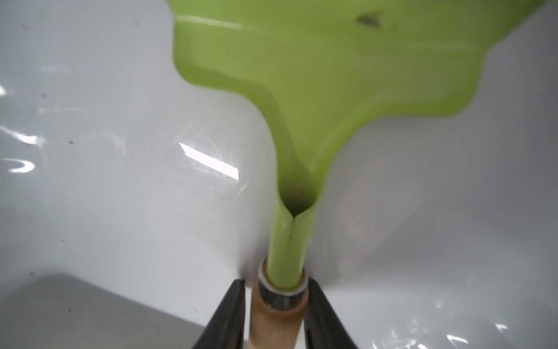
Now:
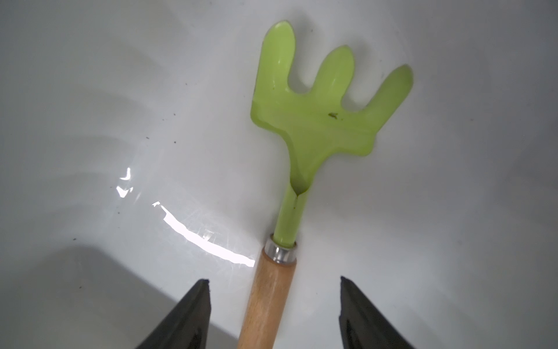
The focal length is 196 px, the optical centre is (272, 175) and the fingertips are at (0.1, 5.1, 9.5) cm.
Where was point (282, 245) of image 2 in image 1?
[279, 287]
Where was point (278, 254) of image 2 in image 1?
[275, 298]
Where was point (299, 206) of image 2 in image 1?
[299, 233]
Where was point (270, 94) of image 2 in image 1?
out of view
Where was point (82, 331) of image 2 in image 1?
out of view
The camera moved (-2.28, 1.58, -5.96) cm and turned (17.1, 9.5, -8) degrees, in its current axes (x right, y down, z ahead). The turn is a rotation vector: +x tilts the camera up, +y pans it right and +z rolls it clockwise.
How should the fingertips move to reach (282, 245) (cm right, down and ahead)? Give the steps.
In image 1: (279, 287)
Lens distortion: small
Without the rotation = (279, 287) rotated by (-17.1, -9.5, 8) degrees = (218, 384)
Parallax in y = 384 - 245 = 139 px
Pixels from centre = 384 - 175 = 209 px
Depth = (focal length * move down - pixels from centre * move ahead) / parallax = (196 * 1.58 - 209 * (-5.96)) / 139 = (309.68 - (-1245.64)) / 139 = 1555.32 / 139 = 11.2 cm
Right of the camera ≈ 0.5 cm
Down from the camera ≈ 3.7 cm
From the fingertips = (right, down, depth) - fingertips = (0.5, 3.7, 11.2) - (0.1, 5.1, 9.5) = (0.4, -1.4, 1.7) cm
Would closing now pinch that exact spot? no
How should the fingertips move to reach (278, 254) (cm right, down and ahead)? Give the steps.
In image 1: (275, 298)
Lens distortion: small
Without the rotation = (275, 298) rotated by (-17.1, -9.5, 8) degrees = (210, 403)
Parallax in y = 403 - 254 = 149 px
Pixels from centre = 403 - 175 = 228 px
Depth = (focal length * move down - pixels from centre * move ahead) / parallax = (196 * 1.58 - 228 * (-5.96)) / 149 = (309.68 - (-1358.88)) / 149 = 1668.56 / 149 = 11.2 cm
Right of the camera ≈ 0.3 cm
Down from the camera ≈ 4.2 cm
From the fingertips = (right, down, depth) - fingertips = (0.3, 4.2, 11.2) - (0.1, 5.1, 9.5) = (0.2, -0.9, 1.7) cm
Would closing now pinch that exact spot? no
